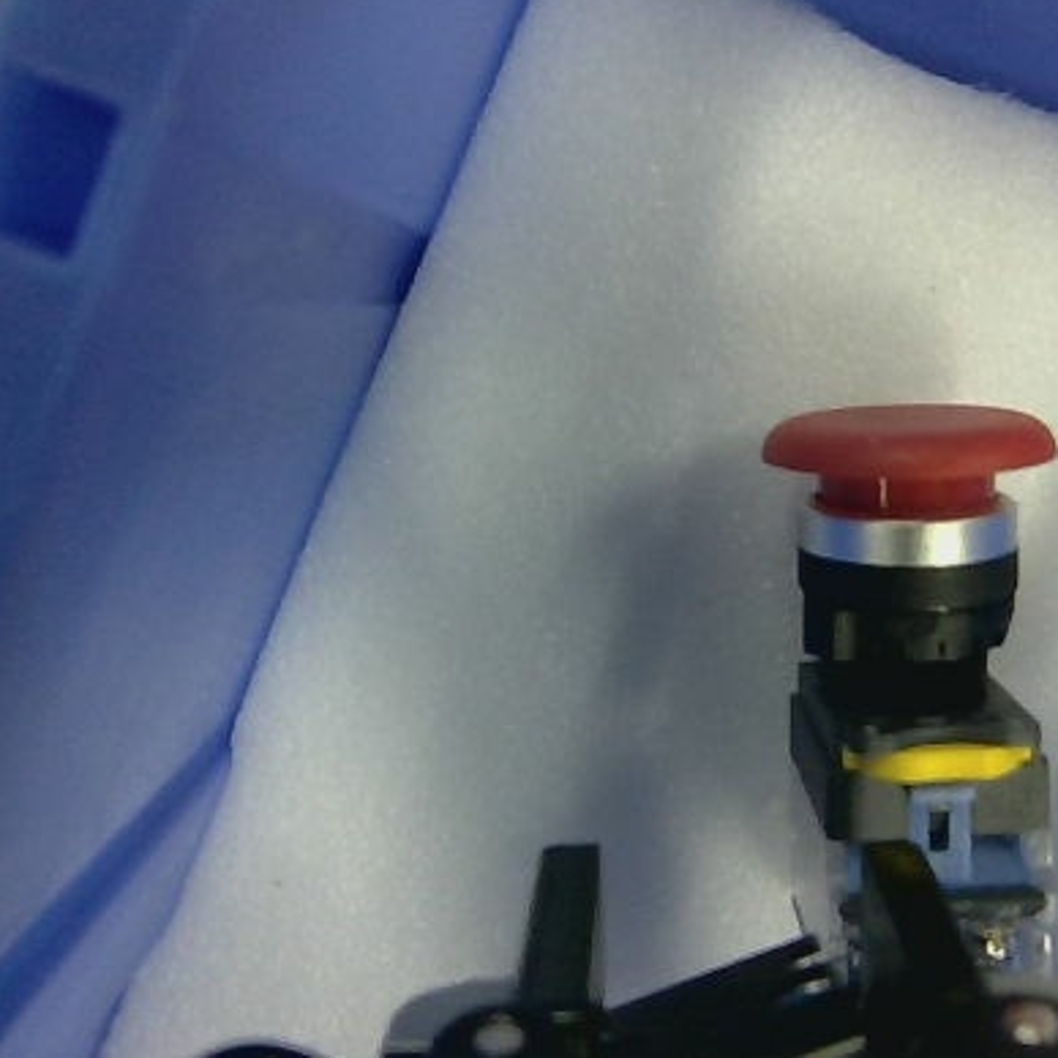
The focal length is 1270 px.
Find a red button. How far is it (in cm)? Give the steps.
Position in the image: (887, 462)
Opposite edges: (767, 462), (1043, 462)
Apparent span = 1043 − 767 = 276 px
Actual span ≈ 3.7 cm
Distance = focal length × actual span ÷ apparent span = 1270 × 3.7 ÷ 276 = 17.0 cm
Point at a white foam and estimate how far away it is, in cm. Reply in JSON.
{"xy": [723, 224], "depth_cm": 19.1}
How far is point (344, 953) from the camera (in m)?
0.20
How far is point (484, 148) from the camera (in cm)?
18.9
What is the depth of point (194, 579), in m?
0.14
